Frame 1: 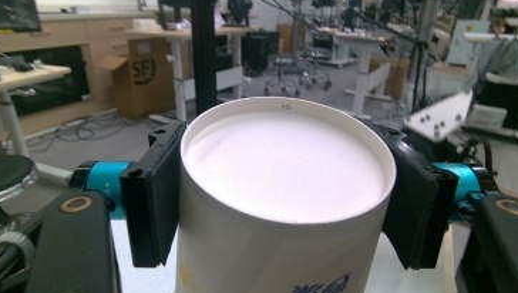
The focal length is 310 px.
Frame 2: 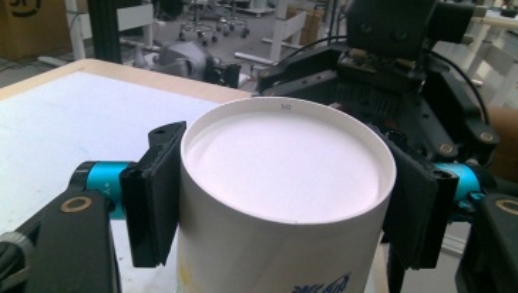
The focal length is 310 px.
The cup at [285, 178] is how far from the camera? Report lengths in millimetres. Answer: 71
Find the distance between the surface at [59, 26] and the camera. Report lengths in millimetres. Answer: 2101
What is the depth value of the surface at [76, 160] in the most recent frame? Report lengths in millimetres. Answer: 327
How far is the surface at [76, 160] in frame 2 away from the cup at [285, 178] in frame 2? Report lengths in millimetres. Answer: 329
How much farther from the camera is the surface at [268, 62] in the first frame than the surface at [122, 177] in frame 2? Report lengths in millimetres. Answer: 3768
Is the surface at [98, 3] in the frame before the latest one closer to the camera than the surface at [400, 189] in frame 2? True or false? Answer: false
